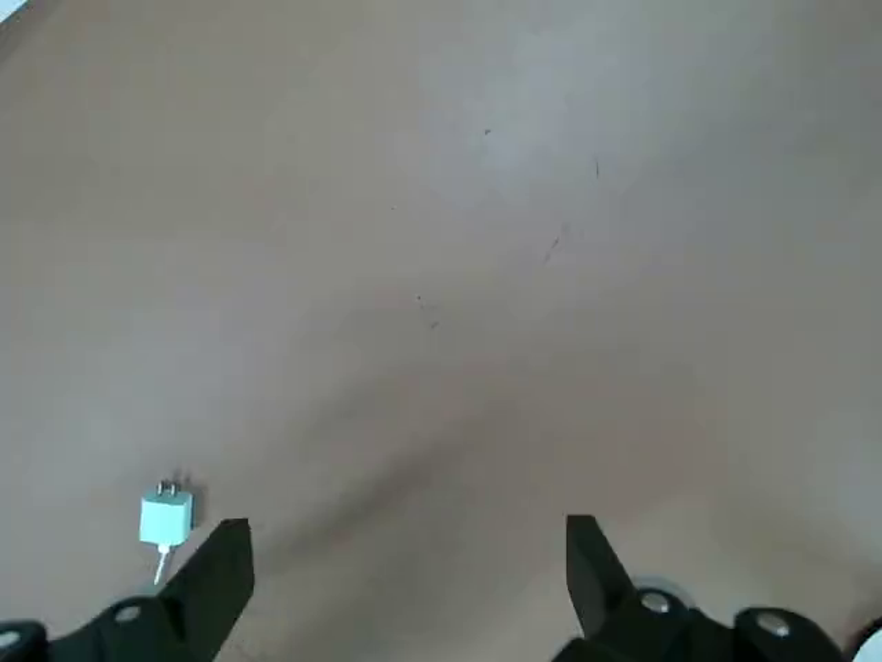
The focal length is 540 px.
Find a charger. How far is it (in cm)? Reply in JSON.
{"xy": [164, 519], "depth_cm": 50.1}
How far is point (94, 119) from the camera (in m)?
0.456
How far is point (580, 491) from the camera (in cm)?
52.1
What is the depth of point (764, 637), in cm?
8.7
